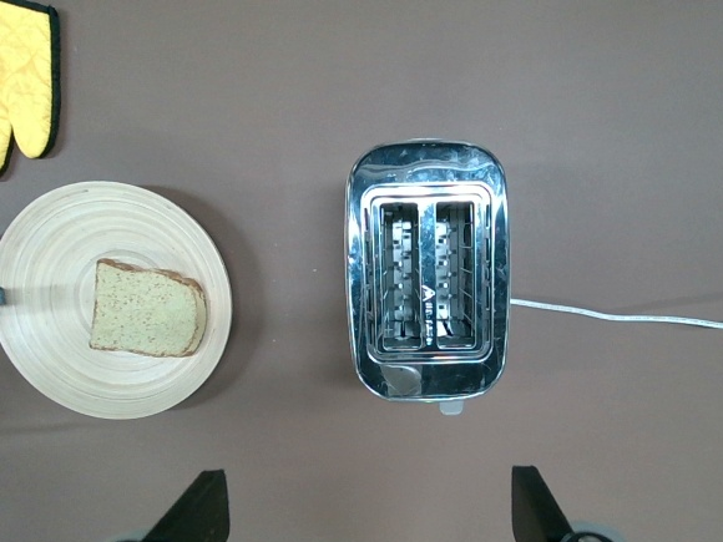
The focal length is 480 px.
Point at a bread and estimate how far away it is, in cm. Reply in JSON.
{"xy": [151, 312], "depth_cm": 61.3}
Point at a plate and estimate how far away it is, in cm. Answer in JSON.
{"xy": [81, 223], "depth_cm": 60.7}
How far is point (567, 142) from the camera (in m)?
0.615
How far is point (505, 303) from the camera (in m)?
0.461
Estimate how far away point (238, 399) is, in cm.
66.1
